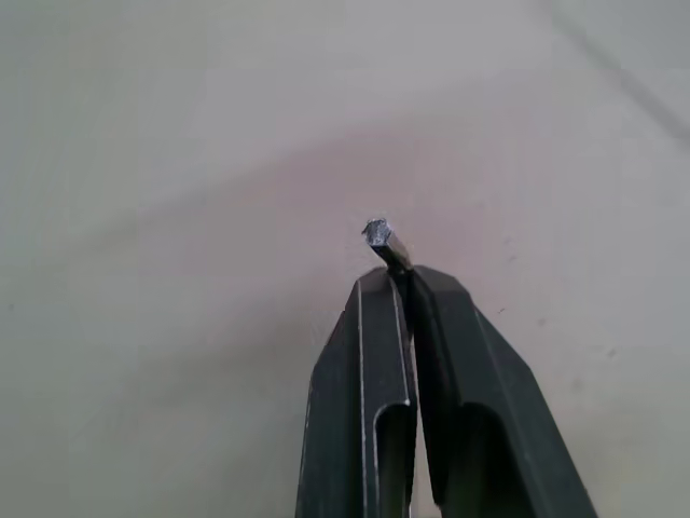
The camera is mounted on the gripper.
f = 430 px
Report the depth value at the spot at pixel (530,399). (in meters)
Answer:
Depth: 0.062 m.
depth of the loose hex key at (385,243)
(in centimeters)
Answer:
The depth is 8.2 cm.
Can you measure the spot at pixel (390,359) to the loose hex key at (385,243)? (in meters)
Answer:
0.024 m
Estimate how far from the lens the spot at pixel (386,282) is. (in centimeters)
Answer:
Maybe 8.5 cm.
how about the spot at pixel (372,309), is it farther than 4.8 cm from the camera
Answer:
Yes.
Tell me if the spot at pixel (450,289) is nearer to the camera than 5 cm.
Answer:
No.
